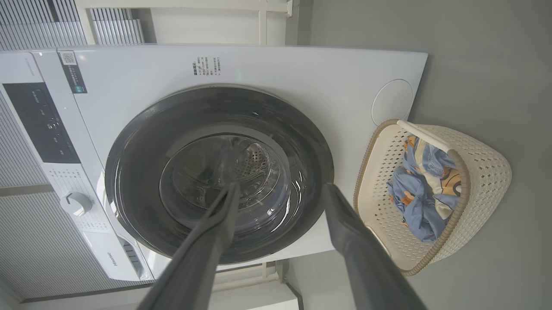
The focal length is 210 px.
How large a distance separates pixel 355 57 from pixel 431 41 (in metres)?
0.208

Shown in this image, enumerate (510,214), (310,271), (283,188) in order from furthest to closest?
(310,271)
(283,188)
(510,214)

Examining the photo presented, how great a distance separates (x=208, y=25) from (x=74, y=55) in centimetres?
101.3

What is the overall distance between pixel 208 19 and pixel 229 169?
1.029 metres

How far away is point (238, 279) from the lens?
2052 millimetres

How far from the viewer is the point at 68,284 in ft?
5.369

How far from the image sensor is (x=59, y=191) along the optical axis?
44.1 cm

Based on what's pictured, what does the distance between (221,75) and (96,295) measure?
2283 millimetres

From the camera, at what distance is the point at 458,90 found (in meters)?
0.419

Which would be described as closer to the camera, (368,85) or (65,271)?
(368,85)

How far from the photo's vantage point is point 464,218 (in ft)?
1.067

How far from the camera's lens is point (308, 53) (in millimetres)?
398

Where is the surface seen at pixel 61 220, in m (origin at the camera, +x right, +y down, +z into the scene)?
(-1.489, 0.340, 1.416)

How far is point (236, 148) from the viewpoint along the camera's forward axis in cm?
50.3

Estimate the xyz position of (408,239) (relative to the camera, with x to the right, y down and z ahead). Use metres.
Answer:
(0.321, 0.164, 0.503)

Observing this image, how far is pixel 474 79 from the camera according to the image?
1.263 feet

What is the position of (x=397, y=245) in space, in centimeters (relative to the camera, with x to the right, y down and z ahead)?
(28.8, 17.5, 49.2)

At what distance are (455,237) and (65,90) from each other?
0.709m

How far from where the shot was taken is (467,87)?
0.400 m

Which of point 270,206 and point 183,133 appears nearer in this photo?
point 183,133

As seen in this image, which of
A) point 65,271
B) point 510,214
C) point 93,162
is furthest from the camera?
point 65,271

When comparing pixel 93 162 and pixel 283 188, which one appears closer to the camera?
pixel 93 162

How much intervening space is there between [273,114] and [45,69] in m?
0.383
